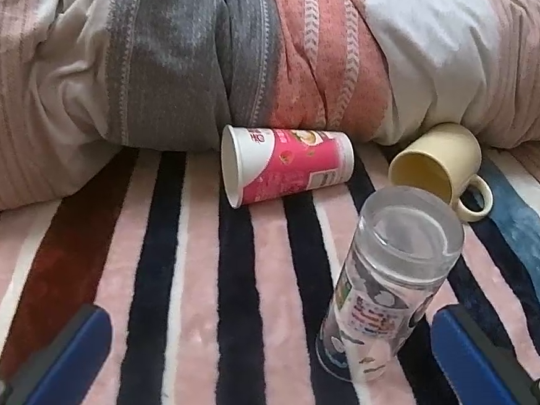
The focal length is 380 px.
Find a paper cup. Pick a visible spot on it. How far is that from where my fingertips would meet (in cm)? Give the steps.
Where the fingertips would meet: at (270, 294), depth ~ 13.1 cm
Paper cup: at (265, 164), depth ~ 34.7 cm
Ahead = object depth - fingertip depth = 34.7 - 13.1 = 21.6 cm
Right of the fingertips ~ -0.5 cm
Down from the fingertips ~ -6.3 cm
Total distance = sqrt(ahead**2 + right**2 + down**2) = sqrt(21.6**2 + (-0.5)**2 + (-6.3)**2) = 22.5 cm
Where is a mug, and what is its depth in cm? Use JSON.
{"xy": [443, 161], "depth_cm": 35.1}
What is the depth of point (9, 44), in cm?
24.0
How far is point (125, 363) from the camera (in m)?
0.242
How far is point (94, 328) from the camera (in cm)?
9.8
